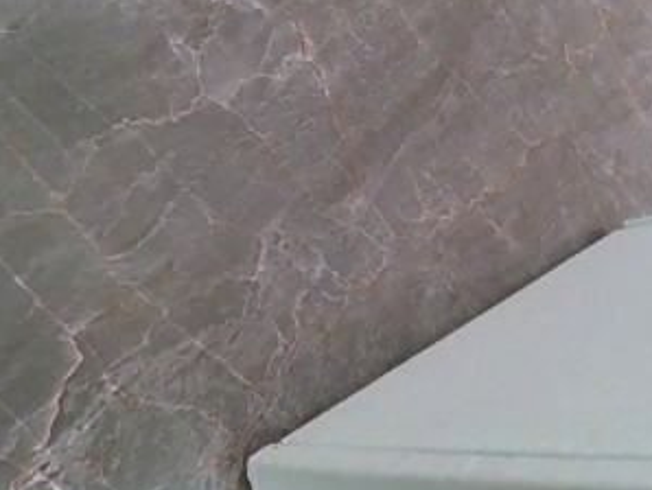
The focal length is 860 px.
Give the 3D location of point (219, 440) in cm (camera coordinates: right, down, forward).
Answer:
(-1.9, 3.6, 16.1)

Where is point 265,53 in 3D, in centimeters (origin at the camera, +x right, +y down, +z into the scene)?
(-1.3, -4.2, 19.0)

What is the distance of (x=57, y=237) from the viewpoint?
0.15 meters

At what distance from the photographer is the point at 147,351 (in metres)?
0.16

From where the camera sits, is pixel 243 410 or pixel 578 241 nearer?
pixel 243 410

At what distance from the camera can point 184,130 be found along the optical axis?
0.565ft

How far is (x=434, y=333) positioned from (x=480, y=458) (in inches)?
3.18

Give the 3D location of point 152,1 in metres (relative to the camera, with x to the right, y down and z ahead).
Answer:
(-0.035, -0.049, 0.174)

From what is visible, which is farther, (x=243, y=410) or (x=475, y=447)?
(x=243, y=410)

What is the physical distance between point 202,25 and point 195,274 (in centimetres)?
5.4

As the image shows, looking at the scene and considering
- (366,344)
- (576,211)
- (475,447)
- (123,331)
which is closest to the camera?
(475,447)

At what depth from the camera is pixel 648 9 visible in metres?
0.32

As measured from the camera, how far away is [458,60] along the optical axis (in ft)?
0.77

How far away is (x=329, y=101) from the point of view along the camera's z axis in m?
0.20

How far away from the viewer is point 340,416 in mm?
162

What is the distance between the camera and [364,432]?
0.15 metres

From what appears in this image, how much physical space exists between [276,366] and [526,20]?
146mm

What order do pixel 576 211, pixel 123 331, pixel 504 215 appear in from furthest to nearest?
pixel 576 211 > pixel 504 215 > pixel 123 331

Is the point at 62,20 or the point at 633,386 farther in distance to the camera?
the point at 62,20

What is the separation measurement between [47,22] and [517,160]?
134mm

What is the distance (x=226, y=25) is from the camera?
0.18 m

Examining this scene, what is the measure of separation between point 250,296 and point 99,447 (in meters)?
0.04

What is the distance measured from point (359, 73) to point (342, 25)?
1.2cm
